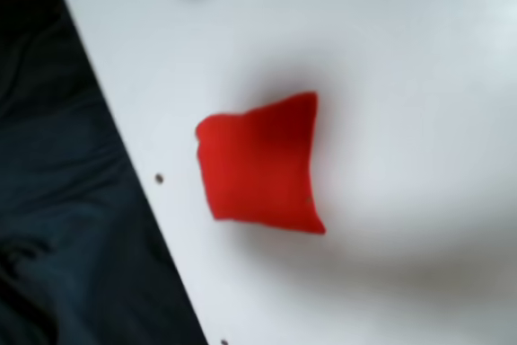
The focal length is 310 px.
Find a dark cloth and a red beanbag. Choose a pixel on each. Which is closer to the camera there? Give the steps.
Dark cloth: at (73, 327), depth: about 36.1 cm
Red beanbag: at (274, 145), depth: about 19.0 cm
Compare the depths: 19.0 < 36.1
Closer: red beanbag
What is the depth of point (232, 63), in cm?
18.4
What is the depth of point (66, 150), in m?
0.320
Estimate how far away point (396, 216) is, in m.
0.178
